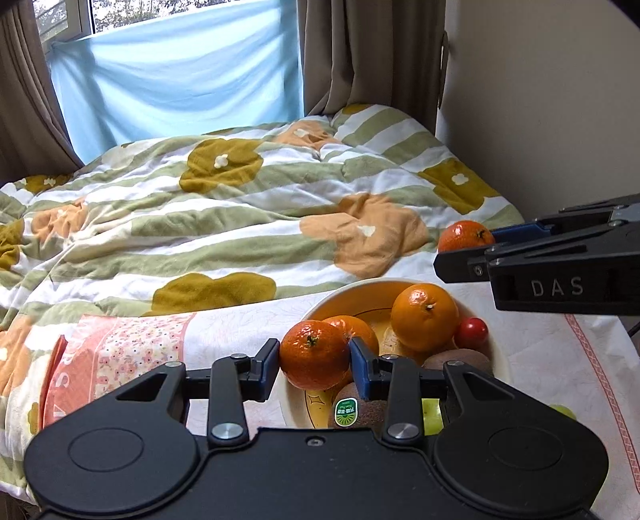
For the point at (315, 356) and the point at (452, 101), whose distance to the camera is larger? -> point at (452, 101)
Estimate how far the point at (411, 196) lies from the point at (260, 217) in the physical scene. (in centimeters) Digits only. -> 37.1
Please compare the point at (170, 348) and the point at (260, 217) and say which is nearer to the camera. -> point at (170, 348)
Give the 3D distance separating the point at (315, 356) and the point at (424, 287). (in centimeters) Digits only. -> 15.5
